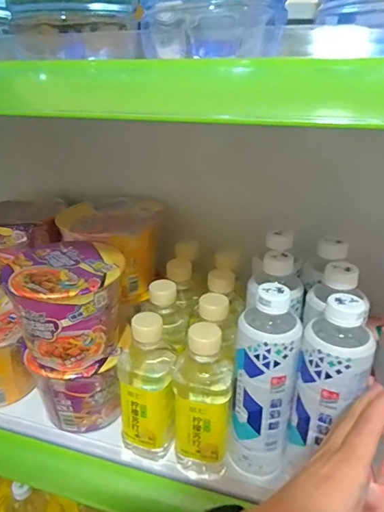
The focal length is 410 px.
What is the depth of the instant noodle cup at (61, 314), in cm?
47.3
